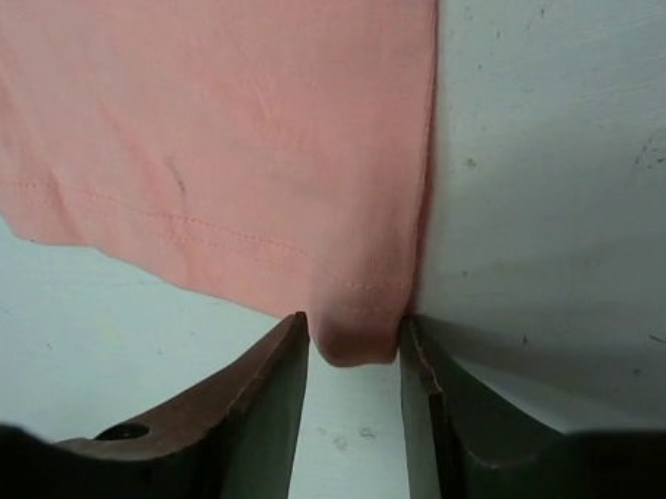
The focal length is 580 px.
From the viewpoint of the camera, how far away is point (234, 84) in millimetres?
141

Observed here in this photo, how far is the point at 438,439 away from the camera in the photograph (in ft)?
0.240

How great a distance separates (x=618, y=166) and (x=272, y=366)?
0.239ft

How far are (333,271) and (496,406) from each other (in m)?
0.071

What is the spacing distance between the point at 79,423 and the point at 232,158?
233mm

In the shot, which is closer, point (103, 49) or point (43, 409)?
point (103, 49)

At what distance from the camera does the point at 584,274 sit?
114mm

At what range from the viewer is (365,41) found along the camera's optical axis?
0.117 metres

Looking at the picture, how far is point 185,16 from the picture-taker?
0.462 feet

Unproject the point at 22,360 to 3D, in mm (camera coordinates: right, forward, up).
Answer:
(-169, 323, -61)

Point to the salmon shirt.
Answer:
[204,82]

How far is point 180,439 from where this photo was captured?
73 mm

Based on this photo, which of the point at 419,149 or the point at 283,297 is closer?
the point at 419,149

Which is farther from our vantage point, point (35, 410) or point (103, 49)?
point (35, 410)

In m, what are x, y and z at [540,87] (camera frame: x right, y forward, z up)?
(0.038, 0.102, 0.030)

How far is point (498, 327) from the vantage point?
132 millimetres

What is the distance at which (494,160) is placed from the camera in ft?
0.374

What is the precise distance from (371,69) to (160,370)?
0.168 m
